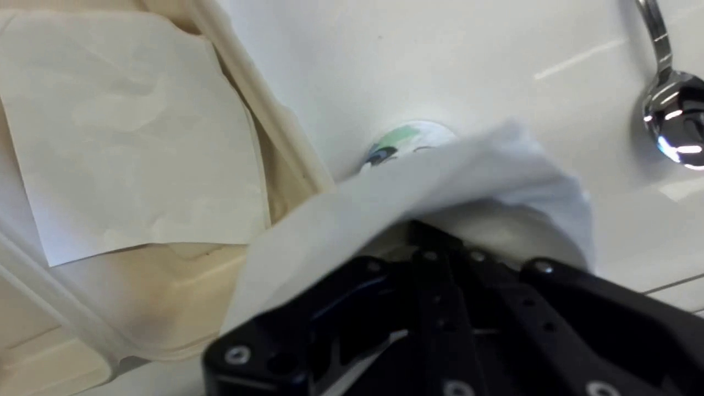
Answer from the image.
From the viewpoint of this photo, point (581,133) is 22.3 centimeters away.
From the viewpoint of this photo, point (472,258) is 12.6 centimeters away.
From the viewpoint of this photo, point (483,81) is 20.7 centimeters away.
